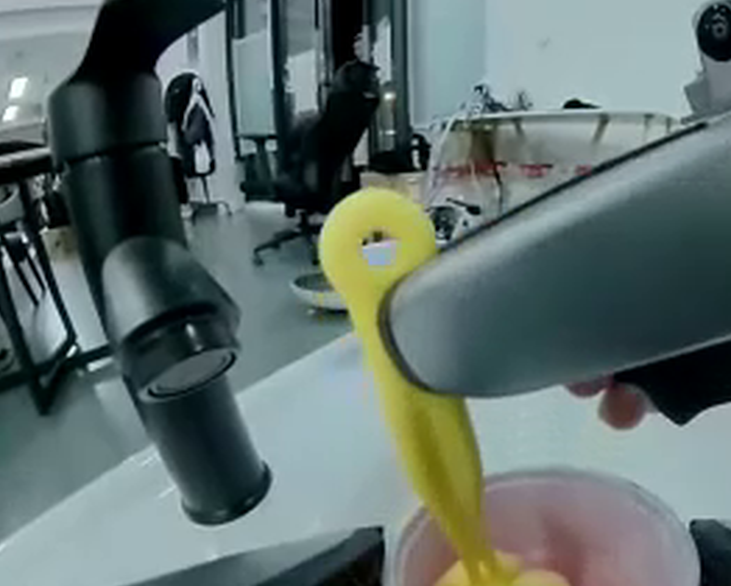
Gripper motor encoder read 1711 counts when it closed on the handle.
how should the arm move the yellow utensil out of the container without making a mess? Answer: lift slowly, straight up
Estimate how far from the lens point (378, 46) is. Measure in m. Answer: 3.37
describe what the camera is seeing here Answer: A grey gripper holds a yellow utensil with a holed handle over a translucent container on a white surface, with a black robot arm part on the left and an office behind.
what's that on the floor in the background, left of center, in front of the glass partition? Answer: It's a black office chair on a wheeled base.
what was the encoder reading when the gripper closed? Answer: 1711 counts
